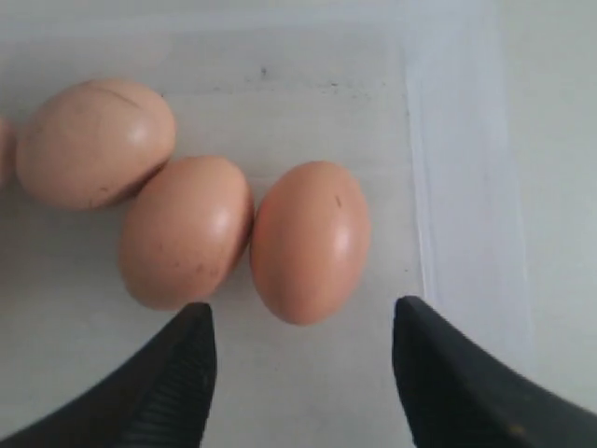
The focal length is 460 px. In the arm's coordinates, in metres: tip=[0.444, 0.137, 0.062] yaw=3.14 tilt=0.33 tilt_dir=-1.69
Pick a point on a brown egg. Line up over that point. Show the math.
Brown egg: pixel (310, 242)
Going straight down, the gripper lands at: (296, 305)
Gap right in the picture ≈ 0.004 m
Gap up in the picture ≈ 0.021 m
Picture right, in the arm's axes = (cos(yaw), sin(yaw)) = (cos(3.14), sin(3.14)) = (-1.000, 0.002)
Picture up, in the arm's axes = (-sin(yaw), cos(yaw)) = (-0.002, -1.000)
Move = gap right · picture right + gap up · picture up = 0.004 · (-1.000, 0.002) + 0.021 · (-0.002, -1.000) = (-0.004, -0.021) m
Target = tip + move = (0.444, 0.137) + (-0.004, -0.021) = (0.440, 0.116) m
Distance to move = √((-0.004)² + (-0.021)²) = 0.021 m
Lined up before the move (within 0.02 m)? 0.021 ≥ 0.02, so no
